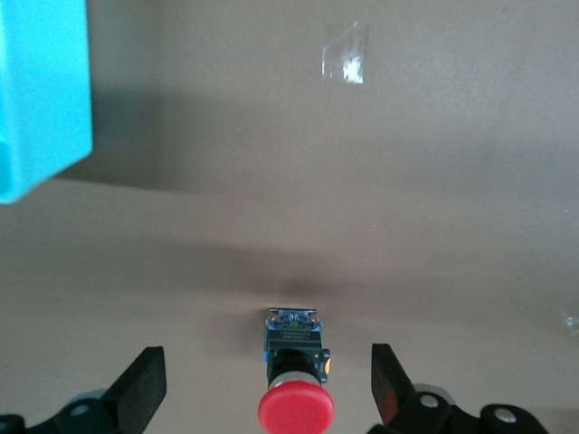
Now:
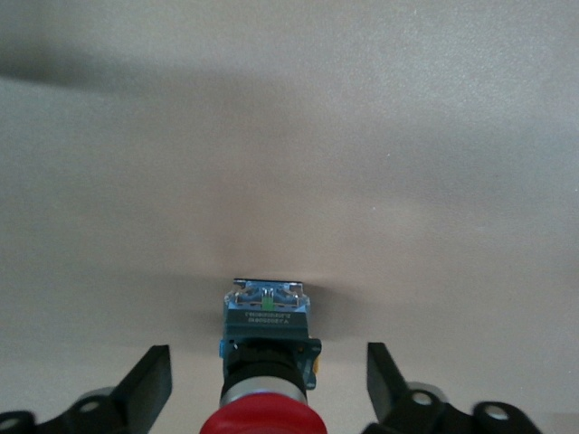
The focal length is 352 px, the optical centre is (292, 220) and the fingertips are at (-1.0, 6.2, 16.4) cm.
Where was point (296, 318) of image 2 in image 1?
[313, 335]
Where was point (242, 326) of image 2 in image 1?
[279, 341]
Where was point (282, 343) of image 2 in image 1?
[305, 351]
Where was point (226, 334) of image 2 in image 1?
[269, 346]
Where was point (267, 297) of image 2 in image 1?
[293, 320]
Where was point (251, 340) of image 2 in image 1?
[285, 350]
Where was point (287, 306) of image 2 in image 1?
[307, 327]
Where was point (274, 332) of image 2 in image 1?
[299, 345]
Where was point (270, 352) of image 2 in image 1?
[298, 357]
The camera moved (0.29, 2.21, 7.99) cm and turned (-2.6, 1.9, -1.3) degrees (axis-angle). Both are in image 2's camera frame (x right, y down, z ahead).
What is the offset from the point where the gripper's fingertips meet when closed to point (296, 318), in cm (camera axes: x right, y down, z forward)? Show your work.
Match in image 1: (313, 335)
Lens distortion: small
Corrected for the turn = (313, 335) rotated by (2.6, -1.9, 1.3) degrees = (299, 318)
Shift in x = 299 - 296 = 3 px, too small to triangulate
Depth by eye ≈ 15.6 cm
Right of the camera = (x - centre x) · depth / focal length = (296 - 292) · 15.6 / 352 = 0.2 cm
Down from the camera = (y - centre y) · depth / focal length = (318 - 220) · 15.6 / 352 = 4.3 cm
From the fingertips = (right, down, depth) - fingertips = (0.2, 4.3, 15.6) - (-1.0, 6.2, 16.4) = (1.2, -1.9, -0.8) cm
Between the fingers? no
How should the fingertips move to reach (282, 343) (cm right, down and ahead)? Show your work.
Match in image 1: (305, 351)
Lens distortion: small, but the point shifts too little to triangulate reliably
Depth by eye ≈ 14.6 cm
Right of the camera = (x - centre x) · depth / focal length = (282 - 292) · 14.6 / 352 = -0.4 cm
Down from the camera = (y - centre y) · depth / focal length = (343 - 220) · 14.6 / 352 = 5.1 cm
From the fingertips = (right, down, depth) - fingertips = (-0.4, 5.1, 14.6) - (-1.0, 6.2, 16.4) = (0.6, -1.1, -1.8) cm
Between the fingers? maybe
